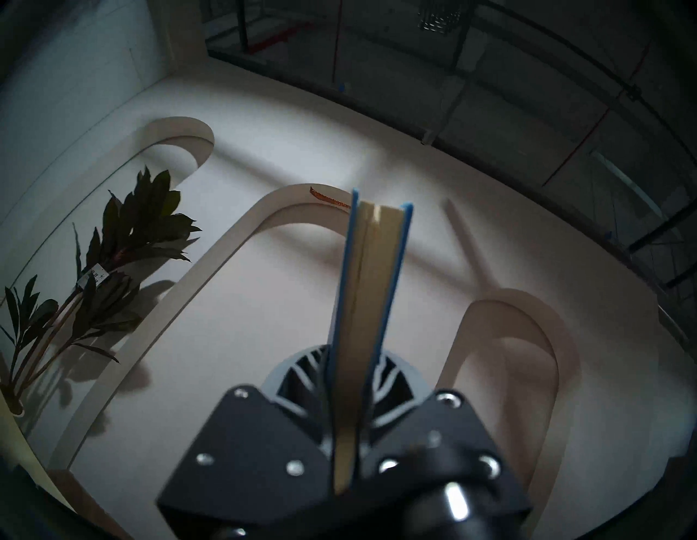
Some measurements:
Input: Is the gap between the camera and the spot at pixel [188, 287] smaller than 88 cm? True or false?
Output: false
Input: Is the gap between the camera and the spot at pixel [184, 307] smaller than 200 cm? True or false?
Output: true
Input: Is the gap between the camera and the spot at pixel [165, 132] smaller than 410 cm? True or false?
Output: true
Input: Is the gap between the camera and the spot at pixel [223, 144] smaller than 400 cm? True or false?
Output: true
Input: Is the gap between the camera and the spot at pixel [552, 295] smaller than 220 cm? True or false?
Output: true
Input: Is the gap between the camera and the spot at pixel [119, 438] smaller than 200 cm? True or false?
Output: true
